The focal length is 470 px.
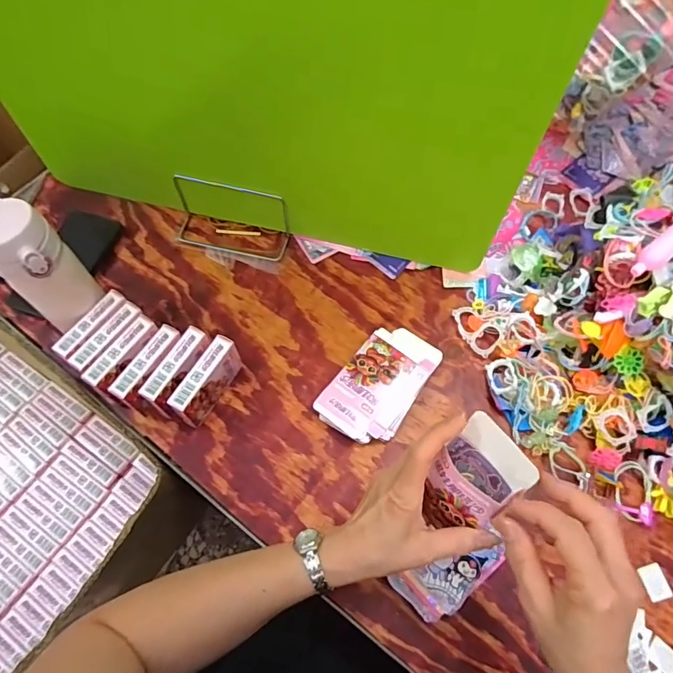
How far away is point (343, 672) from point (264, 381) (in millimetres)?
329

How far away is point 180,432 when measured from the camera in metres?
0.543

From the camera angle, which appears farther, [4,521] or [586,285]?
[4,521]

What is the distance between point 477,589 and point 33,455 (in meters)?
0.604

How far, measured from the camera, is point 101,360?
1.680 feet

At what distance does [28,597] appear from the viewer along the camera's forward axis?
567 millimetres

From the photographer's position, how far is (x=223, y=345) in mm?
520

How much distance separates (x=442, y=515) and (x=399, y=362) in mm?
214

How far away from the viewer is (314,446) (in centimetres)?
53.7

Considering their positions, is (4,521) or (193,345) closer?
(193,345)

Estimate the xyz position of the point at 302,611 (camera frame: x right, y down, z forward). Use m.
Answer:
(-0.035, 0.285, 0.469)

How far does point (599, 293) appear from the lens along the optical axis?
20.90 inches

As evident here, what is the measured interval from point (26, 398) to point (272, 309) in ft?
1.334

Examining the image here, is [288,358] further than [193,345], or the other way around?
[288,358]

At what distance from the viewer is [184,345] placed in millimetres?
518

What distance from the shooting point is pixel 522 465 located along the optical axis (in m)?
0.338

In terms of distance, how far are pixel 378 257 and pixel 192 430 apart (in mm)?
329

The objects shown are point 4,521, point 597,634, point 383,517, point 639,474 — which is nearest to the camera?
point 597,634

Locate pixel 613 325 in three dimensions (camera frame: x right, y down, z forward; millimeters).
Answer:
(301, -10, 513)

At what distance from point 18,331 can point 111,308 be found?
0.509 ft

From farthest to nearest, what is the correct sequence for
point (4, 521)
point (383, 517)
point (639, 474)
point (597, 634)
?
1. point (4, 521)
2. point (639, 474)
3. point (383, 517)
4. point (597, 634)

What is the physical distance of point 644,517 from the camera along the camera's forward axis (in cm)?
49.5

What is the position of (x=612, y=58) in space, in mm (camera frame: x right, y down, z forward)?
(356, -356, 632)
